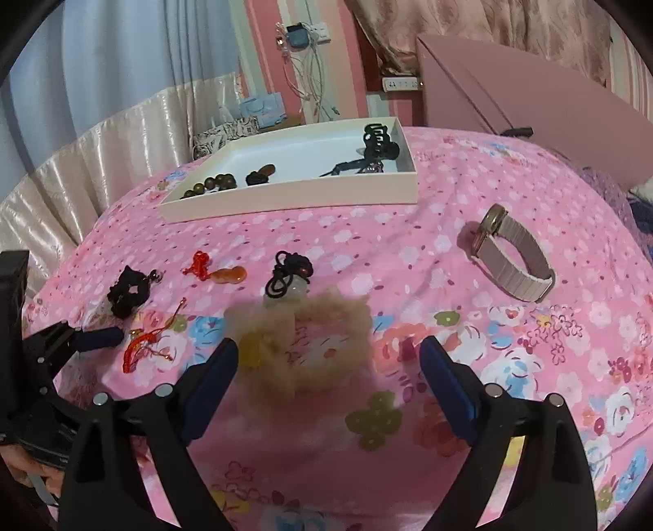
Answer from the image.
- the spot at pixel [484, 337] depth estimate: 0.120 m
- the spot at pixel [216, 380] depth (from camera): 0.085 m
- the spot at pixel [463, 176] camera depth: 0.239 m
